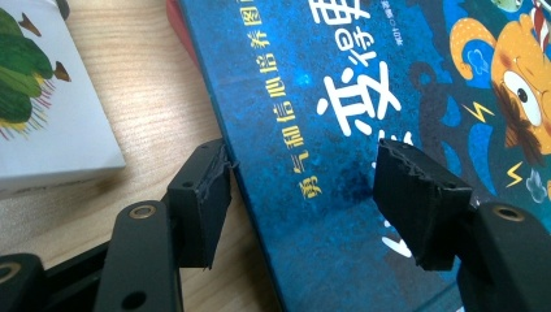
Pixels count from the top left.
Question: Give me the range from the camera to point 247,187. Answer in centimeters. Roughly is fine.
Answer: Around 9 centimeters.

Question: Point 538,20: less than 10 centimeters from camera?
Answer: no

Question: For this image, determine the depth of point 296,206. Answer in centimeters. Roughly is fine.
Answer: 9 centimeters or so.

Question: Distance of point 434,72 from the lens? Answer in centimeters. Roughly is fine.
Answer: Close to 14 centimeters.

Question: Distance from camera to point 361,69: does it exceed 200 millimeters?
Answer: no

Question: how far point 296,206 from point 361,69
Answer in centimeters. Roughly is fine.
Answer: 6 centimeters

